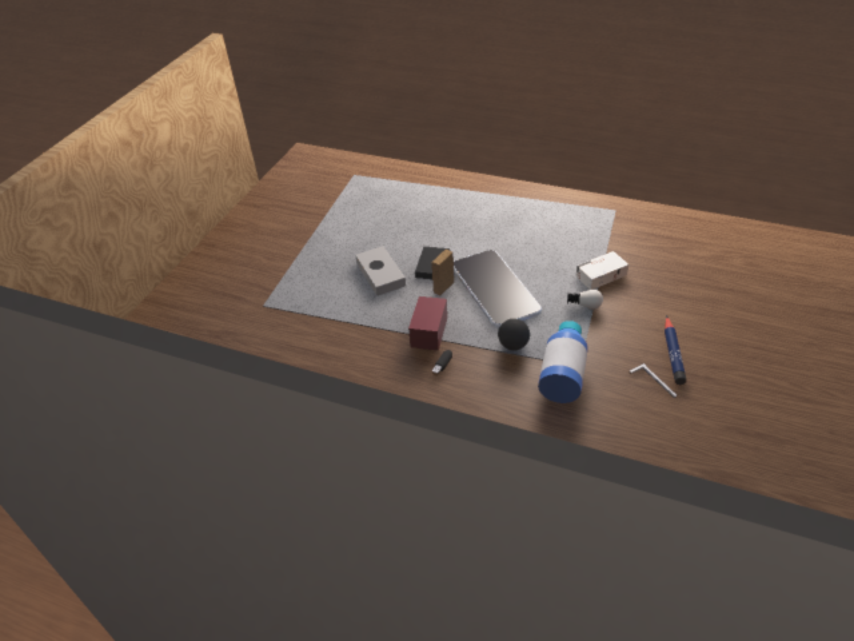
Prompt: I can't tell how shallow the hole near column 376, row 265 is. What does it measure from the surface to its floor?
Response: 0.014 m.

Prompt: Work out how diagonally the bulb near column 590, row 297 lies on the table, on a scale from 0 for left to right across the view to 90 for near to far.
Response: 9 deg.

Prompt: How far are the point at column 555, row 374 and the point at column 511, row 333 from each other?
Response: 0.098 m.

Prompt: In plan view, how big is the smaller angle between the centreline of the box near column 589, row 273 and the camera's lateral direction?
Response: 27 deg.

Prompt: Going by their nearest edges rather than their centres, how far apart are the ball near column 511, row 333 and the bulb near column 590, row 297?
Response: 0.084 m.

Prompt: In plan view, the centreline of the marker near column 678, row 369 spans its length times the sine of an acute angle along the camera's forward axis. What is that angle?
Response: 85 deg.

